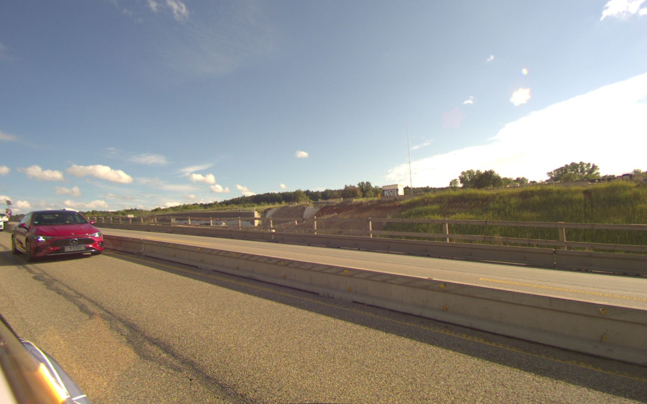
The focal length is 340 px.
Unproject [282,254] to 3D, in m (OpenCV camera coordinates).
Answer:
(-1.18, 1.67, 10.90)

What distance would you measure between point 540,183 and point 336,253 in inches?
1643

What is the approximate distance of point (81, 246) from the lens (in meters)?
10.7

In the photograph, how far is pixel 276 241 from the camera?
16874 mm

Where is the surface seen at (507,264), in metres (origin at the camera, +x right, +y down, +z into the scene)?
(5.38, 1.77, 9.59)

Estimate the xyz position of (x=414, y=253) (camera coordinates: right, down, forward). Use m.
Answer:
(3.42, 1.81, 11.93)

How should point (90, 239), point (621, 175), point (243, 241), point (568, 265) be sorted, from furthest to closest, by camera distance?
point (621, 175) → point (243, 241) → point (90, 239) → point (568, 265)

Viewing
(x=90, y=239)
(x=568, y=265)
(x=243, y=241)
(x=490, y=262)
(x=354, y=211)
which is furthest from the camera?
(x=354, y=211)

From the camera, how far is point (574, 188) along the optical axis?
1573 inches

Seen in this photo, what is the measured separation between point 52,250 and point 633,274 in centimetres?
1567

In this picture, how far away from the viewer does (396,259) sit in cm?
1065

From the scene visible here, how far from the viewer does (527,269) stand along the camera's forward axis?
8.48m

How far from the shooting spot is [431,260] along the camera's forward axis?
33.6 ft

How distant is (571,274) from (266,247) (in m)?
10.1

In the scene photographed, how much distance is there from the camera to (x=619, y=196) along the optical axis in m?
35.3

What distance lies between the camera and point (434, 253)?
1150cm

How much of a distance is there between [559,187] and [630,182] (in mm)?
6945

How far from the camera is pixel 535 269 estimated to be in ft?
28.6

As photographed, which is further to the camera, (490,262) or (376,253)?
(376,253)

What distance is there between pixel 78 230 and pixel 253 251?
5.62 metres

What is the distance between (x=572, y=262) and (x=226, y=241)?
1451 cm

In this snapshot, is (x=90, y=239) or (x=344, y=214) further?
(x=344, y=214)

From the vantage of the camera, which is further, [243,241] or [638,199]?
[638,199]
